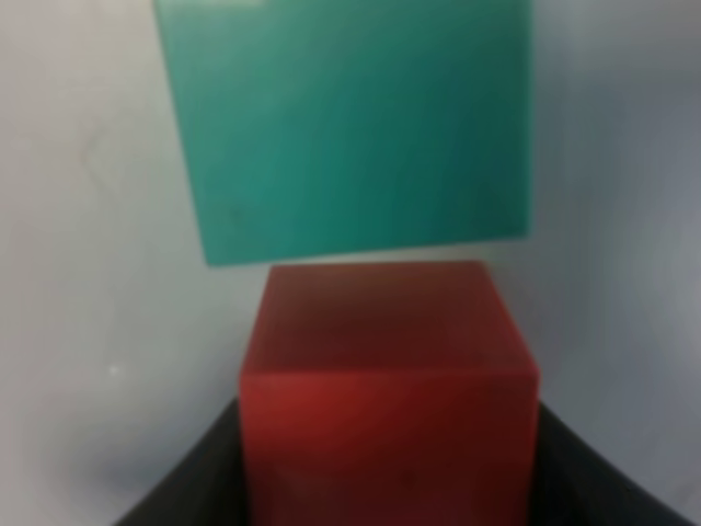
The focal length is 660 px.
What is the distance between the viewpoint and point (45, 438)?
12.5 cm

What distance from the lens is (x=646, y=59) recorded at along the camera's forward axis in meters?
0.109

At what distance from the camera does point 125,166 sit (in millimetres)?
110

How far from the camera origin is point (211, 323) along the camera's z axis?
0.389 ft

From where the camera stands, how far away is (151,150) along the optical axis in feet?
0.359

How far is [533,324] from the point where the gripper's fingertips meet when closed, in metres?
0.037

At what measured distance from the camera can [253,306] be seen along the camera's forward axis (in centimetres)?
11.9

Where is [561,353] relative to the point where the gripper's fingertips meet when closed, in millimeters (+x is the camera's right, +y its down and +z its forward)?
(36, -14, 8)

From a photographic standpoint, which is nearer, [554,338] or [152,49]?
[152,49]

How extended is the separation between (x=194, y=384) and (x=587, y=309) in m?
0.074

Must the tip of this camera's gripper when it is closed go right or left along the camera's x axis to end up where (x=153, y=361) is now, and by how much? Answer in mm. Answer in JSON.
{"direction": "left", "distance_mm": 40}

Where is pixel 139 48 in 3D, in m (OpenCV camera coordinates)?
(-0.033, -0.034, 0.104)

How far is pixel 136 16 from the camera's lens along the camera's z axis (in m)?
0.103

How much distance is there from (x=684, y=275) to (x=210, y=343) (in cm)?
8.8

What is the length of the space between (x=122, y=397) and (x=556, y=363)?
0.082 m

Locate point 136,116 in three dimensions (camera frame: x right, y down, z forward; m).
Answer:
(-0.034, -0.024, 0.108)

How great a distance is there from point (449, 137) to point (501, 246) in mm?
22

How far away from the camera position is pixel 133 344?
119mm

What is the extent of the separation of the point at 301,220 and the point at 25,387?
5.9 centimetres

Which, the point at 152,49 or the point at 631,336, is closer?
the point at 152,49

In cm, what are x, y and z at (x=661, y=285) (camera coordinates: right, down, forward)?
(5.8, 0.3, 12.4)

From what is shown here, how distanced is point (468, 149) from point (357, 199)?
2.1 centimetres

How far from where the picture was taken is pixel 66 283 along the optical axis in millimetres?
115
